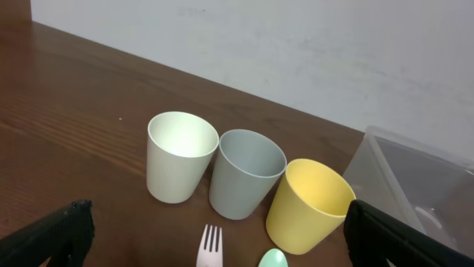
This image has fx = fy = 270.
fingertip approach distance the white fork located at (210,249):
0.112 m.
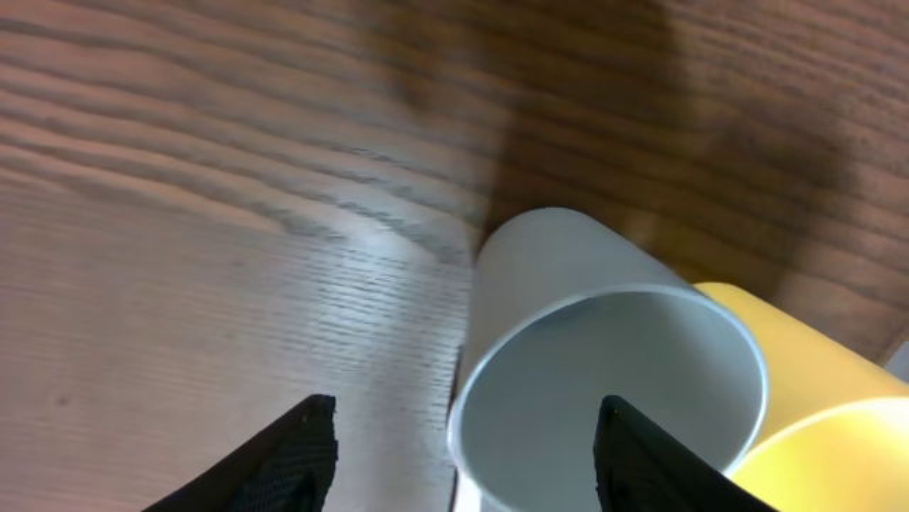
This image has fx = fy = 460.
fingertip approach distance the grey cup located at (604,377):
0.056 m.
